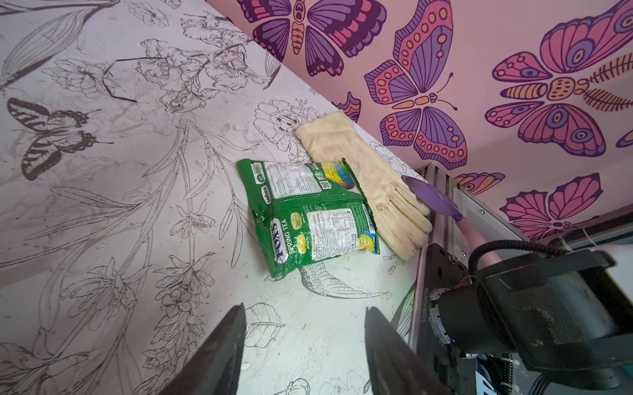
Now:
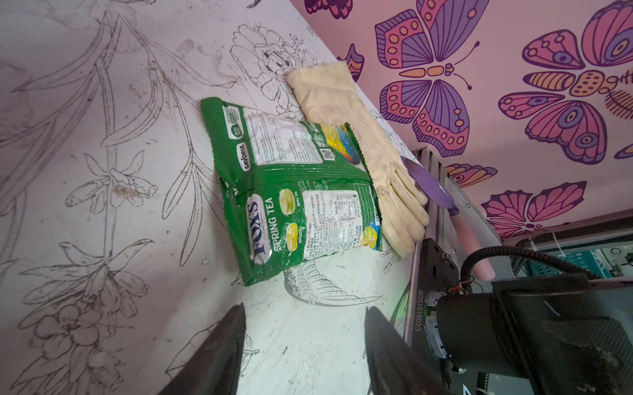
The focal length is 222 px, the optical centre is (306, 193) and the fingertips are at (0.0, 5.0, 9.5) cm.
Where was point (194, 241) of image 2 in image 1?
[238, 252]
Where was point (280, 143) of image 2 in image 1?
[289, 182]
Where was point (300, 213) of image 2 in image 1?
[306, 227]
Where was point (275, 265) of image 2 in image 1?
[291, 264]
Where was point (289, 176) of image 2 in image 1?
[297, 204]
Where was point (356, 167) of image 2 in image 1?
[350, 190]
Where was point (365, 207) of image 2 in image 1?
[359, 220]
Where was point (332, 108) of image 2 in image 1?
[333, 147]
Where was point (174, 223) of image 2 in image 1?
[226, 242]
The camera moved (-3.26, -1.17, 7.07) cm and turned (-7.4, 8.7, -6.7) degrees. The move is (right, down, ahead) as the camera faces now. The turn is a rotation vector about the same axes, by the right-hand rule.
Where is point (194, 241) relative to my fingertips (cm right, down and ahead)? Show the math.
In image 1: (238, 252)
Lens distortion: small
Corrected for the turn = (238, 252) rotated by (7.4, -8.7, 6.7) degrees = (196, 214)
Disparity in y = 214 - 241 = -27 px
Pixels from centre = 214 - 193 = 21 px
Depth = (focal length × move down - pixels from centre × move ahead) / disparity = (222 × (-1.17) - 21 × 7.07) / (-27) = (-259.74 - 148.47) / (-27) = -408.21 / (-27) = 15.1 cm
Right of the camera ≈ -7.6 cm
Down from the camera ≈ 3.0 cm
Offset = (right, down, depth) - fingertips = (-7.6, 3.0, 15.1) - (0.0, 5.0, 9.5) = (-7.6, -2.0, 5.6) cm
Would the fingertips close on that exact spot? no
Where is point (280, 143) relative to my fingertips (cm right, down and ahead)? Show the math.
In image 1: (289, 182)
Lens distortion: small
Corrected for the turn = (289, 182) rotated by (7.4, -8.7, 6.7) degrees = (257, 148)
Disparity in x = 257 - 280 = -23 px
Pixels from centre = 257 - 306 = -49 px
Depth = (focal length × move right - pixels from centre × move ahead) / disparity = (222 × (-3.26) - (-49) × 7.07) / (-23) = (-723.72 - (-346.43)) / (-23) = -377.29 / (-23) = 16.4 cm
Right of the camera ≈ -1.9 cm
Down from the camera ≈ -3.5 cm
Offset = (right, down, depth) - fingertips = (-1.9, -3.5, 16.4) - (0.0, 5.0, 9.5) = (-1.9, -8.5, 6.9) cm
Would the fingertips close on that exact spot? no
